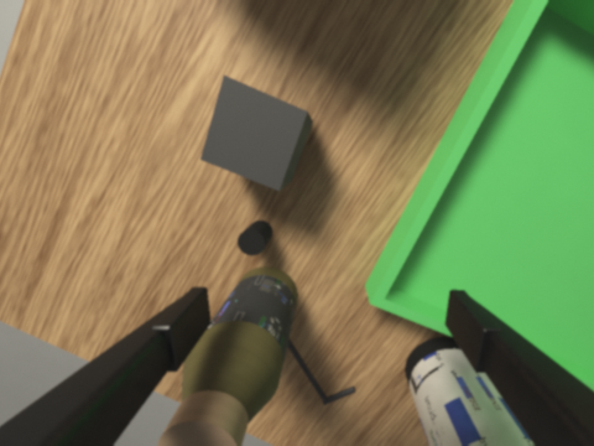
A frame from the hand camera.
Checking: how far is the bottle @ (235,362) from my camera right now?
Approx. 5.0 inches.
Work out whether the block @ (255,134) or the cap @ (255,238) is the more distant one.
The cap.
Depth to the spot at (579,201), please.
Approx. 6.6 inches.
Estimate the real-world distance between the tray @ (587,205) and the block @ (255,134).
Approx. 9.3 inches.
